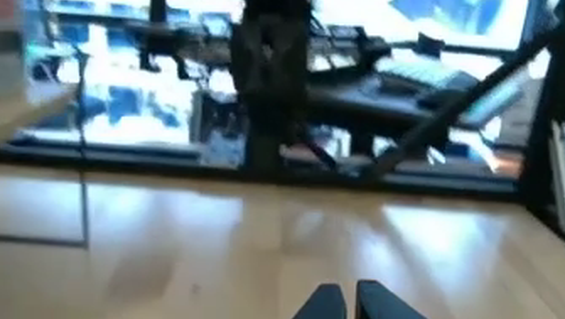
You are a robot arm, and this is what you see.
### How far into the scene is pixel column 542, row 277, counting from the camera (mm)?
Around 520 mm

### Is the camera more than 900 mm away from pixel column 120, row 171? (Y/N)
N

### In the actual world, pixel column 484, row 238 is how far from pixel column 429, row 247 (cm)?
Around 8.0 cm

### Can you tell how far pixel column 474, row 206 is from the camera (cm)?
Around 70.1 cm

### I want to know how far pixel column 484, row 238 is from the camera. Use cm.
Around 60.2 cm

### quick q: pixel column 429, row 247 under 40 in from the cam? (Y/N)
Y

